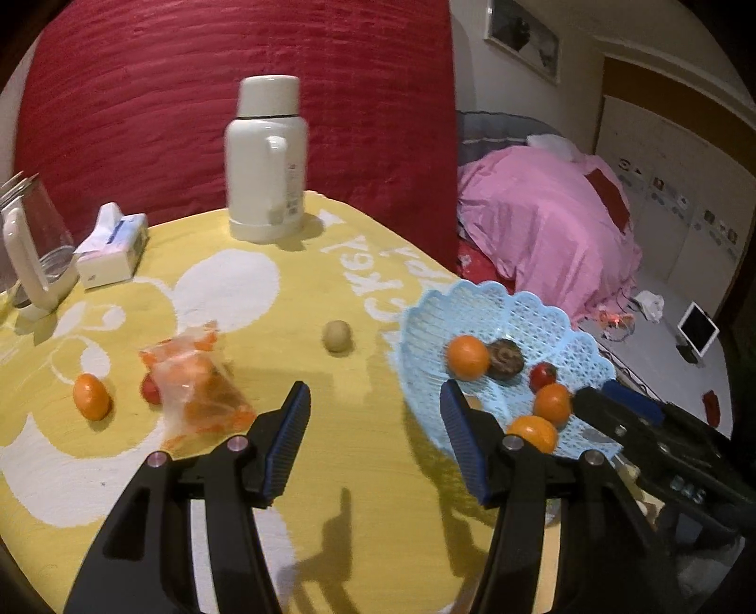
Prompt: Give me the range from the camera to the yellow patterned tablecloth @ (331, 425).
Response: About 20.3cm from the camera.

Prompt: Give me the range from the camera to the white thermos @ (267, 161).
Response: About 31.8cm from the camera.

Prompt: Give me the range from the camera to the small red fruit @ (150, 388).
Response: About 17.2cm from the camera.

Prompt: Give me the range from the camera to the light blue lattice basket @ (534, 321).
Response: About 27.5cm from the camera.

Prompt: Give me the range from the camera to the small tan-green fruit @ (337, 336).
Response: About 25.1cm from the camera.

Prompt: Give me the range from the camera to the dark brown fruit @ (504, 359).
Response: About 24.3cm from the camera.

